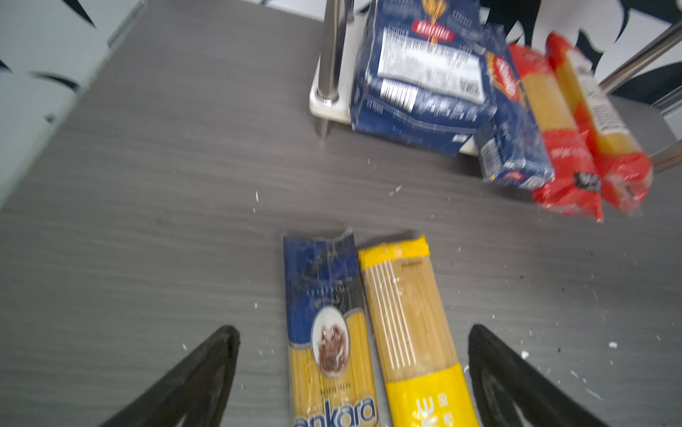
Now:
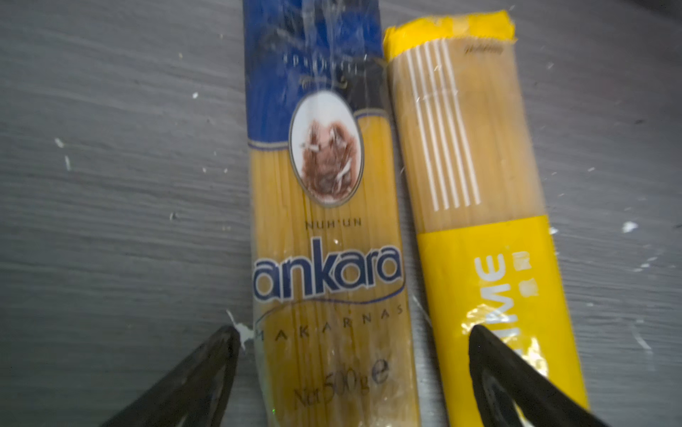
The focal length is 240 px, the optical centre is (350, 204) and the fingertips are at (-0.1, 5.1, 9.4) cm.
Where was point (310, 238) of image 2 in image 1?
[323, 400]
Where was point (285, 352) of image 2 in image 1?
out of view
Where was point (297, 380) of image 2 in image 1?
out of view
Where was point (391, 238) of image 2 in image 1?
[368, 391]
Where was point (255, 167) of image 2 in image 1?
[293, 359]
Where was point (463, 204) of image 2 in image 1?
[407, 363]
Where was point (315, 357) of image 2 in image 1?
out of view
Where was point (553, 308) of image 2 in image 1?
out of view
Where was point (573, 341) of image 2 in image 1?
out of view
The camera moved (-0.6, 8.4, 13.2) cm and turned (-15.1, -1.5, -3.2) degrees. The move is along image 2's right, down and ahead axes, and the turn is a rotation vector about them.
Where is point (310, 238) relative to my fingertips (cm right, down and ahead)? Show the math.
In image 1: (323, 400)
Lens distortion: small, but non-square pixels can throw off triangulation
Estimated depth ≈ 11.0 cm
Right of the camera = (x - centre x) × depth / focal length = (310 - 350) × 11.0 / 240 = -1.8 cm
Down from the camera = (y - centre y) × depth / focal length = (238 - 204) × 11.0 / 240 = 1.6 cm
Offset = (right, down, depth) - fingertips = (-1.8, 1.6, 11.0) - (-0.1, 5.1, 9.4) = (-1.7, -3.5, 1.6) cm
Between the fingers? no
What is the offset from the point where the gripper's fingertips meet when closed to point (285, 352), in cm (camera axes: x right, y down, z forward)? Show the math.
In image 1: out of view, so can't triangulate
Estimated depth ≈ 10.1 cm
Right of the camera ≈ -2.8 cm
Down from the camera ≈ 5.9 cm
Offset = (right, down, depth) - fingertips = (-2.8, 5.9, 10.1) - (-0.1, 5.1, 9.4) = (-2.7, 0.8, 0.7) cm
Between the fingers? maybe
